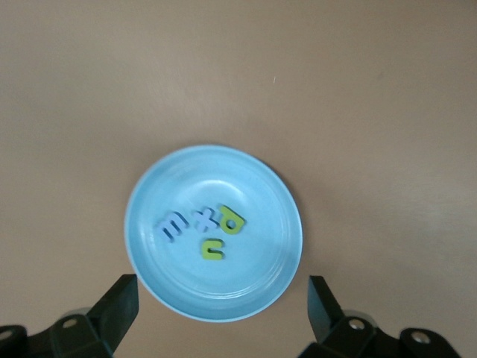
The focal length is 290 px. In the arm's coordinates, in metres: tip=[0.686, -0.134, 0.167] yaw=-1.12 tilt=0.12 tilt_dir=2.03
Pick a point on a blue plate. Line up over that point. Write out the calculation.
Blue plate: at (246, 277)
Where the gripper would land: (249, 223)
Offset right in the picture ≈ -0.005 m
Offset up in the picture ≈ -0.064 m
Picture right, in the arm's axes = (cos(yaw), sin(yaw)) = (cos(-1.12), sin(-1.12)) = (0.436, -0.900)
Picture up, in the arm's axes = (-sin(yaw), cos(yaw)) = (0.900, 0.436)
Move = offset right · picture right + offset up · picture up = -0.005 · (0.436, -0.900) + (-0.064) · (0.900, 0.436) = (-0.060, -0.023) m
Goal = tip + move = (0.686, -0.134) + (-0.060, -0.023) = (0.626, -0.157) m
Length of the move = √((-0.060)² + (-0.023)²) = 0.064 m
Already lined up (within 0.02 m)? 0.064 ≥ 0.02, so no
